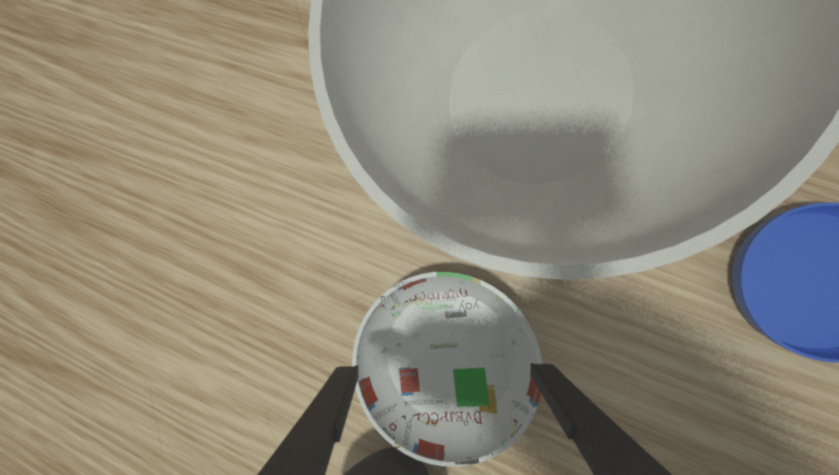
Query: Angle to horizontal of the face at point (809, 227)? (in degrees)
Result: 0 degrees
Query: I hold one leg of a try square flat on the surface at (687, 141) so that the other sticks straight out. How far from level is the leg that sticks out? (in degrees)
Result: 44 degrees
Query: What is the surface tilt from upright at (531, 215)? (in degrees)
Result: 44 degrees
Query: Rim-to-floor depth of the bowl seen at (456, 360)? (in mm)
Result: 19 mm
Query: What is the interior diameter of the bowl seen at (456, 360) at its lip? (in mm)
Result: 78 mm
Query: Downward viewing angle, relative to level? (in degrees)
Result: 79 degrees
